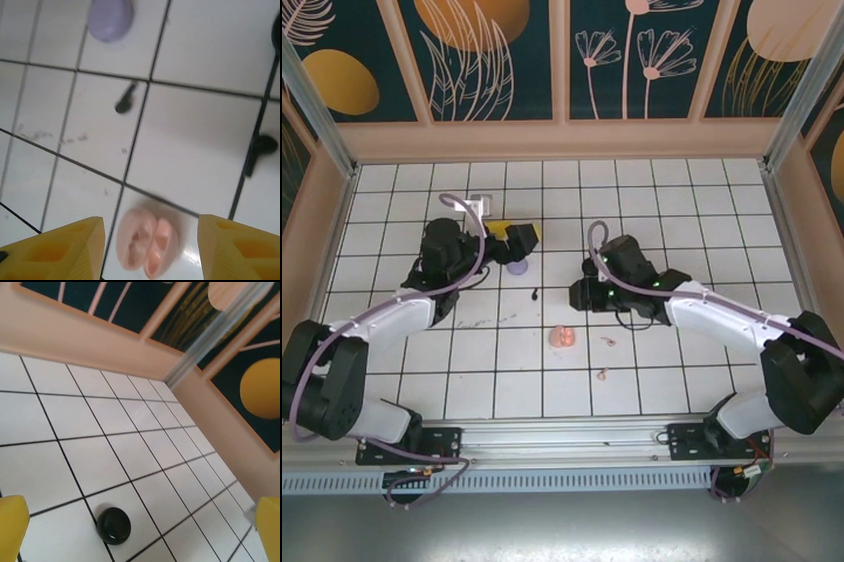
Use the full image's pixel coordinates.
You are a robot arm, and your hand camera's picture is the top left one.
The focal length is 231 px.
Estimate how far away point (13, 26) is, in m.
0.34
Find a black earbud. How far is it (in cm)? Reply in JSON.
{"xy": [125, 99], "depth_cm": 22.3}
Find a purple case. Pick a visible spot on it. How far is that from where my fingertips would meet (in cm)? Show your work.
Where the fingertips would meet: pixel (150, 227), depth ≈ 9.3 cm
Purple case: pixel (111, 20), depth ≈ 22.0 cm
Ahead = object depth - fingertip depth = 22.0 - 9.3 = 12.7 cm
Right of the fingertips ≈ -3.5 cm
Down from the fingertips ≈ -15.1 cm
Straight-line distance = sqrt(ahead^2 + right^2 + down^2) = sqrt(12.7^2 + (-3.5)^2 + (-15.1)^2) = 20.0 cm
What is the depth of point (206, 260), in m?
0.08
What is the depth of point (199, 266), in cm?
18.1
